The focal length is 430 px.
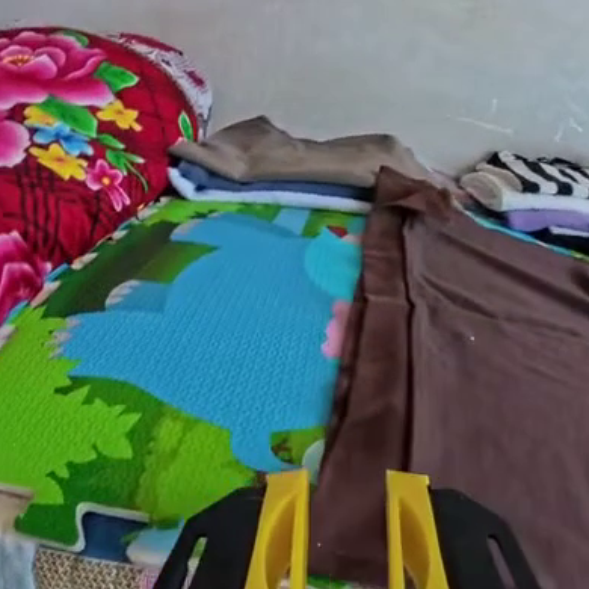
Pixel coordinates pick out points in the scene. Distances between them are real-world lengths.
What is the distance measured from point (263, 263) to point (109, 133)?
1.226ft

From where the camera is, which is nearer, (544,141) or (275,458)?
(275,458)

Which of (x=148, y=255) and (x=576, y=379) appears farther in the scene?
(x=148, y=255)

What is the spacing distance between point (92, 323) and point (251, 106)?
0.924 m

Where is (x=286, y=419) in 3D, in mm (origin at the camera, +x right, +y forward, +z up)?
(-8, 327, -96)

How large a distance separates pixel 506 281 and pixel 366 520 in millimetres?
466

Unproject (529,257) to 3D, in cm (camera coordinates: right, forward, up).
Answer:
(39.3, 68.3, 8.9)

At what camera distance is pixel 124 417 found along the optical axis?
0.318 metres

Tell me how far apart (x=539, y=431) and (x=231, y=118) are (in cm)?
112.4

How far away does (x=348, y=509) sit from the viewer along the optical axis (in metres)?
0.257

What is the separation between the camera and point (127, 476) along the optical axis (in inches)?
10.76

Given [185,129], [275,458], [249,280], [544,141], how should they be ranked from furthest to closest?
[544,141] > [185,129] > [249,280] > [275,458]

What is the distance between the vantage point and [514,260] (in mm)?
661

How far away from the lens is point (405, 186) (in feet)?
2.469

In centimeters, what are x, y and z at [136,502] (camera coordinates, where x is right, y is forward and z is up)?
(-11.2, 25.7, -13.0)

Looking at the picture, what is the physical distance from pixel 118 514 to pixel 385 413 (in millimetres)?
216

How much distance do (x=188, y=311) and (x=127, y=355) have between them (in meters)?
0.088

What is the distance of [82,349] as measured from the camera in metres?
0.384

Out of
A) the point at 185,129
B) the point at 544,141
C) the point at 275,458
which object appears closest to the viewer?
the point at 275,458

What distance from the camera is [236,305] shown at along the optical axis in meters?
0.469

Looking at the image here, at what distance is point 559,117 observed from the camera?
3.465ft

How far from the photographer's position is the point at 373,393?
1.139ft

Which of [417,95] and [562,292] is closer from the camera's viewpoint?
[562,292]
